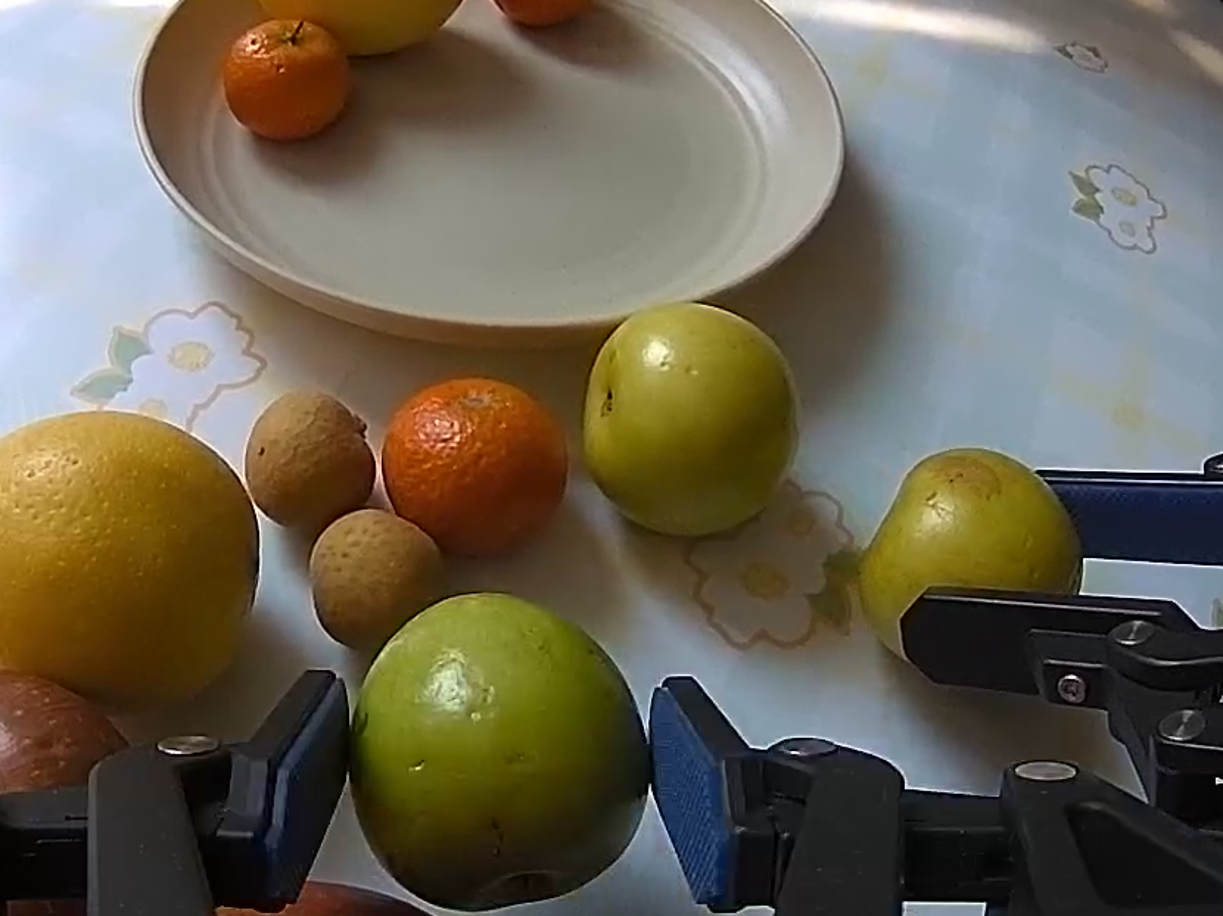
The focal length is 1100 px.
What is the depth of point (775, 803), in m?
0.106
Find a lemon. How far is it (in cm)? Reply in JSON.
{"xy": [99, 541], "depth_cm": 16.9}
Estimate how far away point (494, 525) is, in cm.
21.8
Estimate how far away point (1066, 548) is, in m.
0.197
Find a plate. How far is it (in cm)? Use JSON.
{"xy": [500, 187], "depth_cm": 29.6}
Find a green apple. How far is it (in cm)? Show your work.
Pixel: (688, 441)
Endpoints: (690, 304), (690, 536)
Span in the image = 536 − 304 = 232 px
Actual span ≈ 4.8 cm
Distance from the camera = focal length × actual span ÷ span in the image = 1100 × 4.8 ÷ 232 = 22.8 cm
